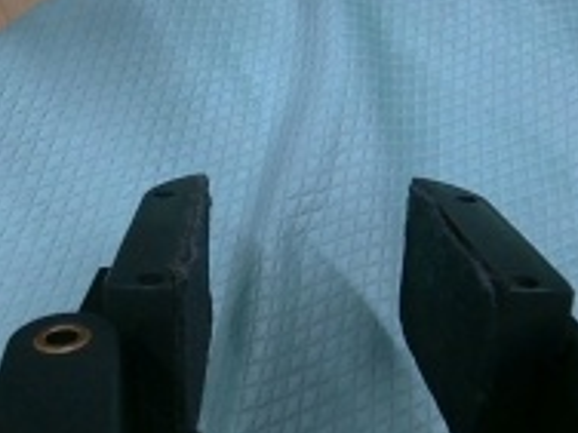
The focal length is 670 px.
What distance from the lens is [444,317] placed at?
0.083m

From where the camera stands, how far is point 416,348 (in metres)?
0.092

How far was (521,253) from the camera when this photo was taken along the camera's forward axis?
0.077 metres

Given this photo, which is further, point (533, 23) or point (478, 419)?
point (533, 23)

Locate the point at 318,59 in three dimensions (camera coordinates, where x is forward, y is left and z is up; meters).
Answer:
(0.150, -0.006, 0.035)

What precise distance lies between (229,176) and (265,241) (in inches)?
0.63

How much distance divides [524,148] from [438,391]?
75 mm

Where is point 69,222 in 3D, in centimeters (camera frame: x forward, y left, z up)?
(12.6, 4.2, -0.1)

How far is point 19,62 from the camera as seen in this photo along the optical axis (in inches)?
5.63

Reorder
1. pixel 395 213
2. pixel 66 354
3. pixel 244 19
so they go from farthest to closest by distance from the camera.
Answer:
pixel 244 19, pixel 395 213, pixel 66 354

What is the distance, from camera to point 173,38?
150 millimetres

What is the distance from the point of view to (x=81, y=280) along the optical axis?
0.394 feet

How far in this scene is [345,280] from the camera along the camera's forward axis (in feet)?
0.407

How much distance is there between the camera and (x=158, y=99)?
141 millimetres

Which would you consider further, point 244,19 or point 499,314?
point 244,19

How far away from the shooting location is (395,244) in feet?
0.422

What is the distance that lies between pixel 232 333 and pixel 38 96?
67 millimetres

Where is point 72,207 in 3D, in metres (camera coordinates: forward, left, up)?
(0.127, 0.042, 0.002)

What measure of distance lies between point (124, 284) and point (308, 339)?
0.055m

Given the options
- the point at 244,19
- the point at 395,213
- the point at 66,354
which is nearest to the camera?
the point at 66,354

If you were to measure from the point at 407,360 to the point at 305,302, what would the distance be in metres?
0.020

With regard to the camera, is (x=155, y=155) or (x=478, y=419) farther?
(x=155, y=155)

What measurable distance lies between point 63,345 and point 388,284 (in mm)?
71
